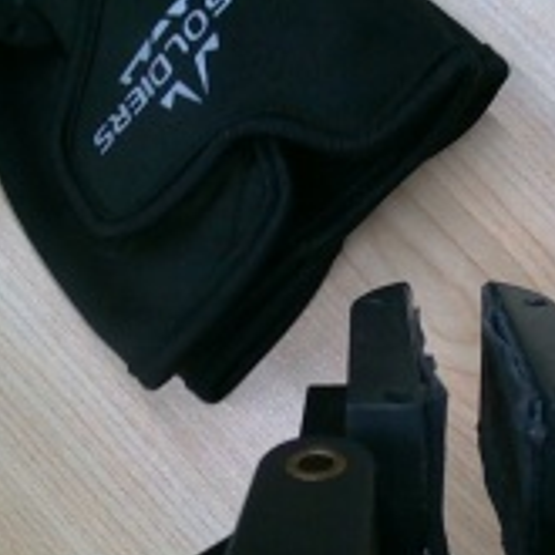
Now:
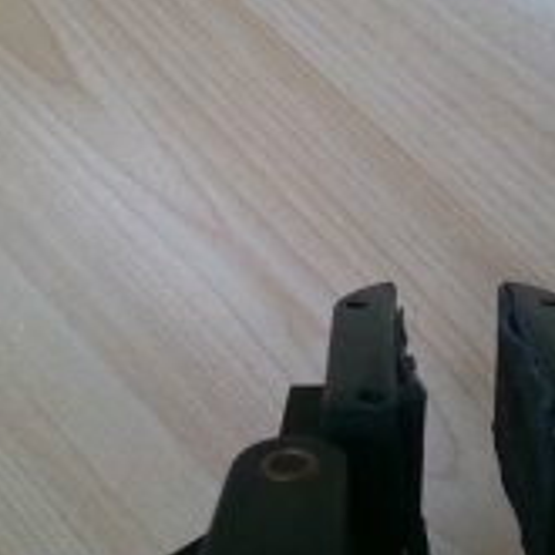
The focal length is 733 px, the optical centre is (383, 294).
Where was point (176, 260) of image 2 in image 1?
hidden
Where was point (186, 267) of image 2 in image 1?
hidden
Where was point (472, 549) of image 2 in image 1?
hidden
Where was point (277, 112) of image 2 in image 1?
hidden
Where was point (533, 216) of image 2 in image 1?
out of view
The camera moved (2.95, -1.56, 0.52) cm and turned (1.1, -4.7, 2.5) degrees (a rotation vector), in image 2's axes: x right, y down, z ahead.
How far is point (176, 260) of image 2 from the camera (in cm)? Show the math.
Match in image 1: hidden, so can't triangulate
Depth by eye ≈ 15.2 cm
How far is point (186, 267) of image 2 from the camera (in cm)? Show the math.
Match in image 1: hidden, so can't triangulate
Depth by eye ≈ 15.1 cm
